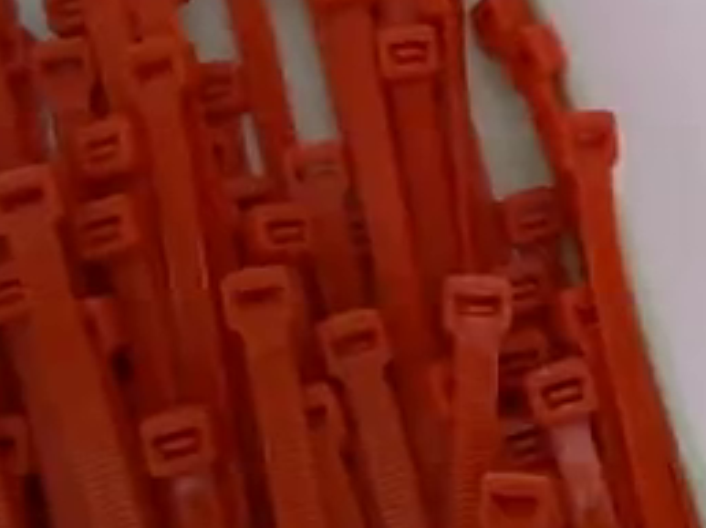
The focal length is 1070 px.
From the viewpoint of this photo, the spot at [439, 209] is 6in away.
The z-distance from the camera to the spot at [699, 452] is 6in.
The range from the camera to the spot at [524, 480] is 6in.
